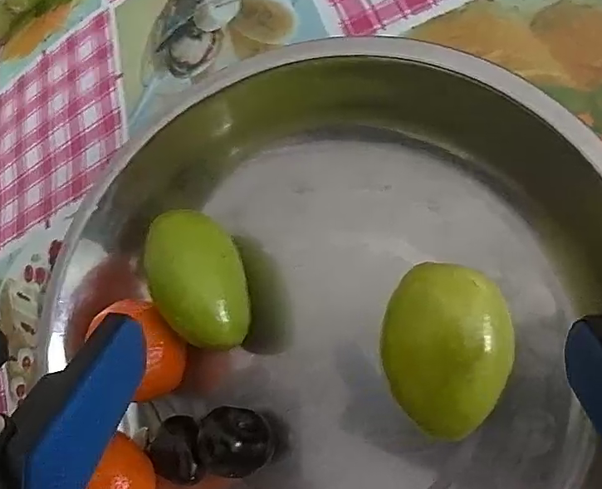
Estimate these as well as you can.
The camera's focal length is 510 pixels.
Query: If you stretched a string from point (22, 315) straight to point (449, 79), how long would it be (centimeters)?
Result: ~24.9 centimeters.
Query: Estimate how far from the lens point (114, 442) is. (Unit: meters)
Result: ~0.169 meters.
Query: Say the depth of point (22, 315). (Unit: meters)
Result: ~0.255 meters.
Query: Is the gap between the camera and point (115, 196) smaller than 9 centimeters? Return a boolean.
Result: False
